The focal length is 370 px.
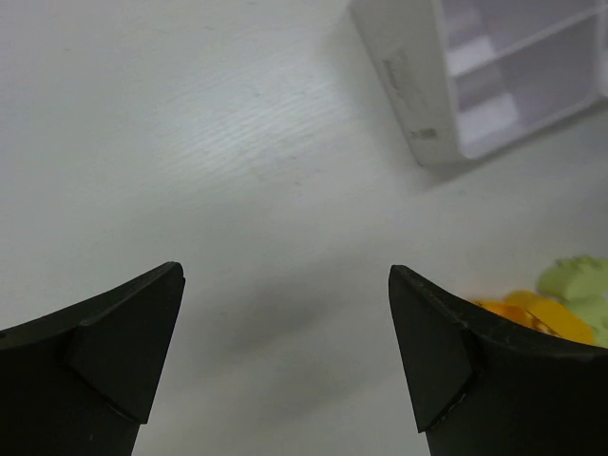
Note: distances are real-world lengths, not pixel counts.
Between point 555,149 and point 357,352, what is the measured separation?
0.228 m

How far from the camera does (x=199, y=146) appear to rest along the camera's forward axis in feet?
0.920

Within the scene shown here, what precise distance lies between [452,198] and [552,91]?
11.3 centimetres

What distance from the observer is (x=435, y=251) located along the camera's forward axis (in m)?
0.297

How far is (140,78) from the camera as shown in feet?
0.898

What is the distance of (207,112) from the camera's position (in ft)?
0.914

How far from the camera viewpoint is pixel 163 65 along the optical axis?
27.4 centimetres

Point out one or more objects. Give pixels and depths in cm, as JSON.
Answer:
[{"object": "containers", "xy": [494, 85], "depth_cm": 28.5}, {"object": "lime brick", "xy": [579, 280], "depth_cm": 28.4}]

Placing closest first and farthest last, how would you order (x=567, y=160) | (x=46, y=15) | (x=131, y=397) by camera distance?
(x=131, y=397) → (x=46, y=15) → (x=567, y=160)

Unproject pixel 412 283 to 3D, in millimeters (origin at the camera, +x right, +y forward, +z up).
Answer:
(37, 119, -17)

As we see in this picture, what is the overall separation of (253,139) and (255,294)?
0.119 m

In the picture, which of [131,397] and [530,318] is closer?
[131,397]

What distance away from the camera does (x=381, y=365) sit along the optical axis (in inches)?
11.88

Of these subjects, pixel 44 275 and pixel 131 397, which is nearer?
pixel 131 397

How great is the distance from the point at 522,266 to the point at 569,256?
4.1cm

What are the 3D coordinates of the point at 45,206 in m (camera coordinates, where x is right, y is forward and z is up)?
(-0.189, 0.277, 0.019)

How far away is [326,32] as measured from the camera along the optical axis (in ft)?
0.915

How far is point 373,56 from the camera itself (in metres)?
0.280
